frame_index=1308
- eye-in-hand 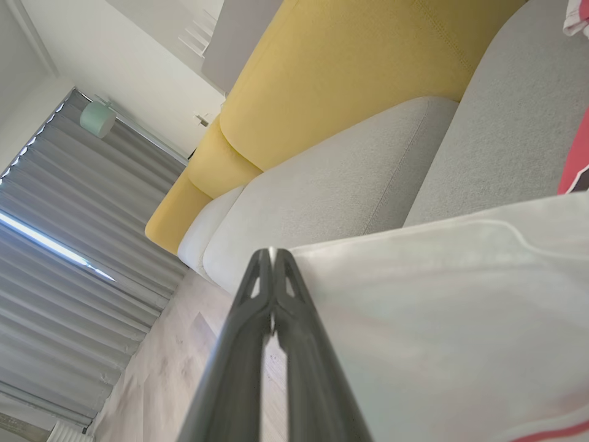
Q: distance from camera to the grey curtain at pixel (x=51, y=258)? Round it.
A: 274 cm
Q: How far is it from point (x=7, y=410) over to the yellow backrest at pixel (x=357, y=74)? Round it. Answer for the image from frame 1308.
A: 372 cm
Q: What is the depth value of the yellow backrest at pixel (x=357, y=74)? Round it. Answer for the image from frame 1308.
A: 74 cm
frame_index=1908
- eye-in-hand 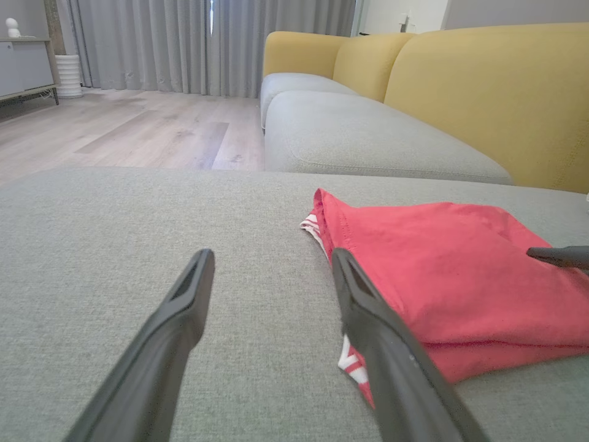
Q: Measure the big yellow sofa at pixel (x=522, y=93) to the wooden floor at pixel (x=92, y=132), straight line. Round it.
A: 208 cm
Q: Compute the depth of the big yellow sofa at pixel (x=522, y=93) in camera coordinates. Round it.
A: 78 cm
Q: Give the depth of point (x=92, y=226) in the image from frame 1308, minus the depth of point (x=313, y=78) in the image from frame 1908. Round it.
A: 74 cm
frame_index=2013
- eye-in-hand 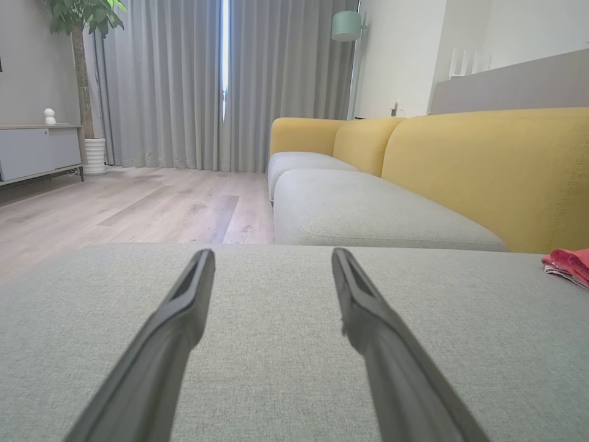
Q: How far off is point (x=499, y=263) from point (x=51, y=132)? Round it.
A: 279 cm
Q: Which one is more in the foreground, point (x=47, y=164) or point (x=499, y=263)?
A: point (x=499, y=263)
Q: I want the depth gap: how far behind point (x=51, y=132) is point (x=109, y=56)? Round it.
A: 111 cm
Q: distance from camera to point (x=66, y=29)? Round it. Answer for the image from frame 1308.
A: 192 cm
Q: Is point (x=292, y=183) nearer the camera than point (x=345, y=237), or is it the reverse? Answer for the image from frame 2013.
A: point (x=345, y=237)
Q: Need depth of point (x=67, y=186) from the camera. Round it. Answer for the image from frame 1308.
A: 283 cm
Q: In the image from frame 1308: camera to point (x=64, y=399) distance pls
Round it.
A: 270 cm
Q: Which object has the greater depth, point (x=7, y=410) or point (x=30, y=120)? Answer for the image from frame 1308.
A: point (x=30, y=120)
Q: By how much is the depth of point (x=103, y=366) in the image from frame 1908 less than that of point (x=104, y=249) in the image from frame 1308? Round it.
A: 280 cm
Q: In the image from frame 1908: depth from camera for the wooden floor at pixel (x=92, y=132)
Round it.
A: 177 cm
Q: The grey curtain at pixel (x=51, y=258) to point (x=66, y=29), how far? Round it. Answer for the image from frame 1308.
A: 206 cm
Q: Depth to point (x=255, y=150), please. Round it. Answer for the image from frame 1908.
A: 179 cm
